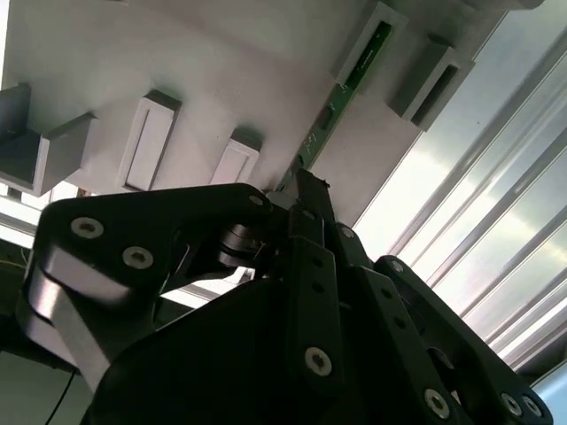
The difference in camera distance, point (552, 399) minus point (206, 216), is 16.8 cm.
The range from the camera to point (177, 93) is 18.1 cm.
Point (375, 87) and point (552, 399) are 27.6 cm apart.
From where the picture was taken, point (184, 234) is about 9.4 cm away.
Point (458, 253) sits 23.8 cm from the camera.
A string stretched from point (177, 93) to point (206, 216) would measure 10.9 cm.
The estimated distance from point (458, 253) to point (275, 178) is 13.7 cm.
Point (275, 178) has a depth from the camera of 20.4 cm.
